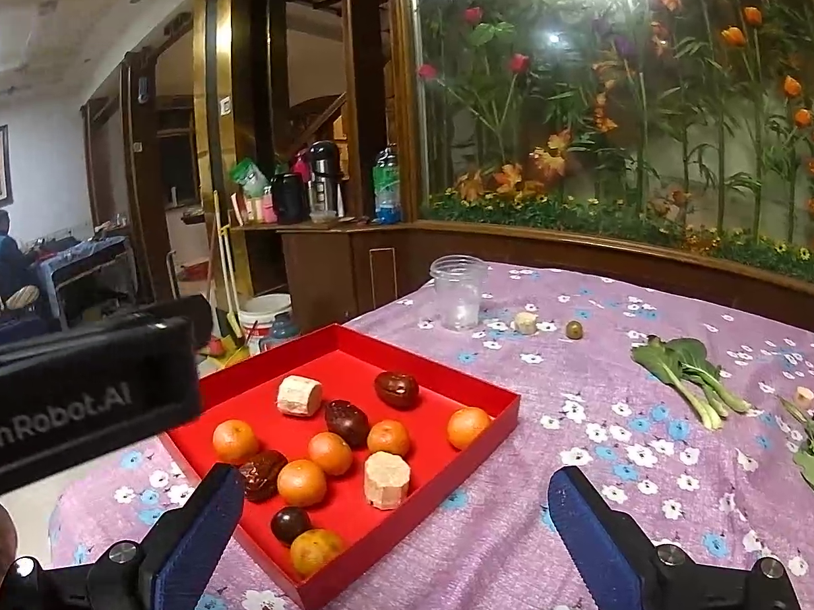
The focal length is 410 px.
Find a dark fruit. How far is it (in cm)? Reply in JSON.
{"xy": [289, 522], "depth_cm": 22.1}
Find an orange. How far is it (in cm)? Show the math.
Pixel: (329, 451)
Edges: (313, 436), (347, 470)
Size in the image = √((347 − 313)² + (470 − 436)²) = 48 px
Real size ≈ 3.4 cm
Depth = focal length × real size / size in the image = 410 × 3.4 / 48 = 29.0 cm
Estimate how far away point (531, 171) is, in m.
1.29
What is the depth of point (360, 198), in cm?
166.1
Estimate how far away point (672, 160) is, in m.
1.02
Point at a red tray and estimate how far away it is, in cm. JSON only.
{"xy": [336, 355], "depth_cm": 45.9}
